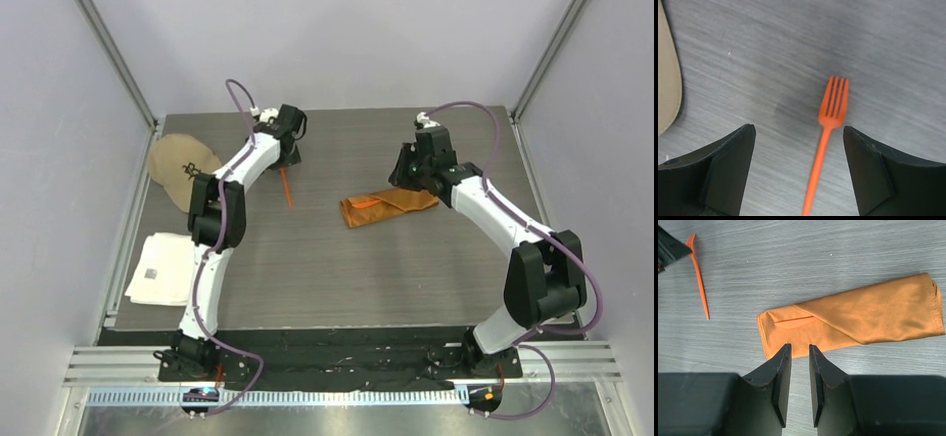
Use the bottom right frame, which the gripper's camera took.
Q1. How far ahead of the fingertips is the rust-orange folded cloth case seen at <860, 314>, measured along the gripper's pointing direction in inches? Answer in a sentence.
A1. The axial distance from the jaws to the rust-orange folded cloth case seen at <860, 314> is 3.4 inches.

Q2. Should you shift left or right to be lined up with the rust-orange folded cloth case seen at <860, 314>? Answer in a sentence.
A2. The rust-orange folded cloth case seen at <860, 314> is positioned to the gripper's right.

